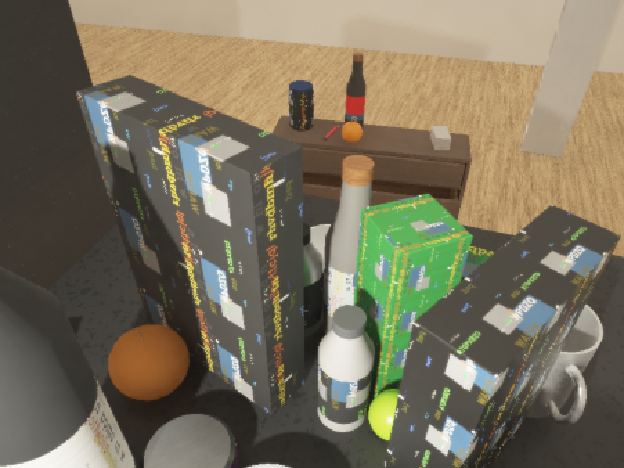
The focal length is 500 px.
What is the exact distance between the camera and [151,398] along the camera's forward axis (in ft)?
1.667

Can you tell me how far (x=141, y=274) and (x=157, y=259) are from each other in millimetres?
58

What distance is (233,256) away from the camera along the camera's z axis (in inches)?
16.00

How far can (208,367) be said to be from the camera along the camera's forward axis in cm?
56.4

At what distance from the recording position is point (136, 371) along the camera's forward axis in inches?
19.32

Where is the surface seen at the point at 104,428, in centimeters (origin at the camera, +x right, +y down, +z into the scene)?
(-15.3, 14.4, 37.0)

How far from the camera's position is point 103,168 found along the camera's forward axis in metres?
0.480

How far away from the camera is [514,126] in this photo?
8.838ft

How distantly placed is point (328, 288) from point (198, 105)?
24.0 cm

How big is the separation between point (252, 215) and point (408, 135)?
1.296 metres

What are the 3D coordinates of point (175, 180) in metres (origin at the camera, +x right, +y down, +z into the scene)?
(-0.108, -0.042, 0.407)

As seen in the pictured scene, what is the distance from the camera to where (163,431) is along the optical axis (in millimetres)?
467

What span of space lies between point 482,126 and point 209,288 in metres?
2.527

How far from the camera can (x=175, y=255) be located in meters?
0.474

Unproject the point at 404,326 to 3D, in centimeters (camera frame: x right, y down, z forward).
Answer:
(8.8, 8.8, 46.4)

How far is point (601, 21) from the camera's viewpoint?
205.0cm
